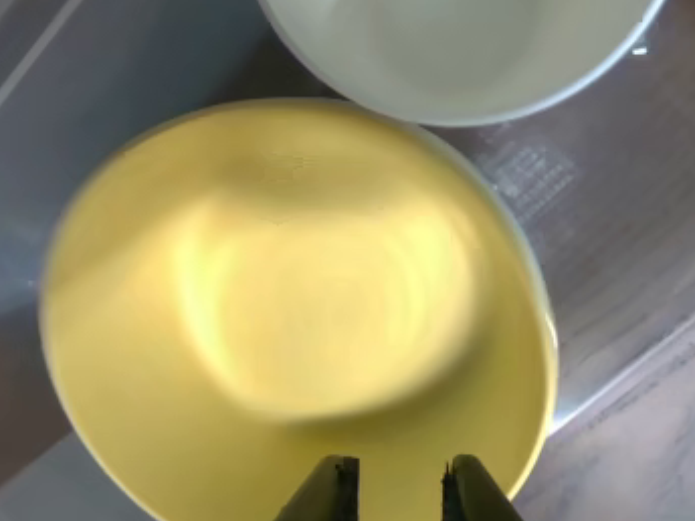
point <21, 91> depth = 23 cm
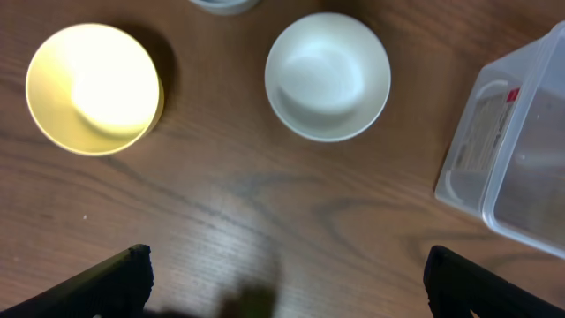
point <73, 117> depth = 29 cm
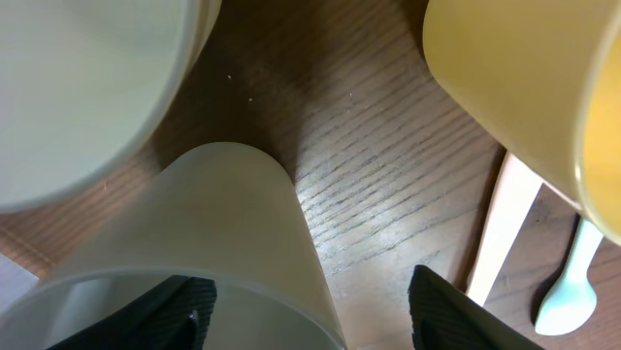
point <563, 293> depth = 18 cm
